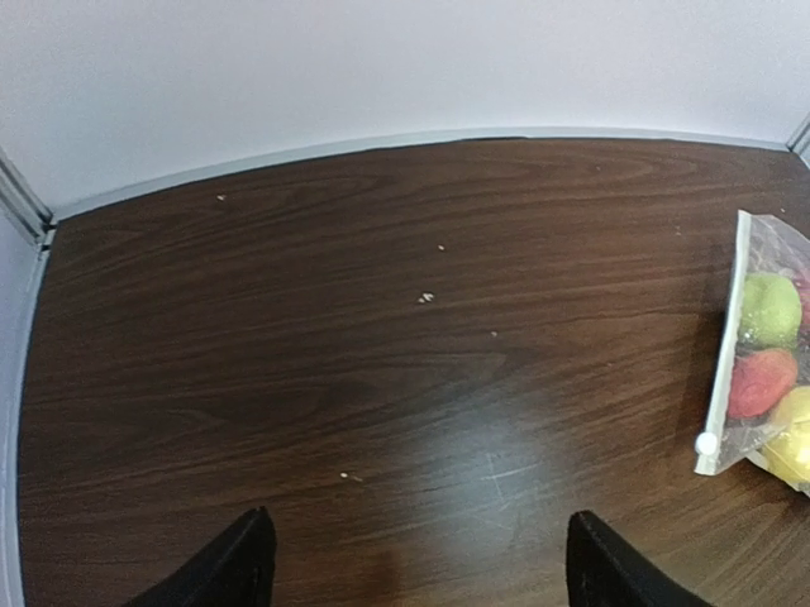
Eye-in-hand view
[request] Would the fruit @ x=763, y=376 be cut away before the middle if you cropped the photo bit by bit from its right side?
[reply] yes
[request] To remove the green apple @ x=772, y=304 from the shot by discarding one half, left or right, which half goes?
[reply] right
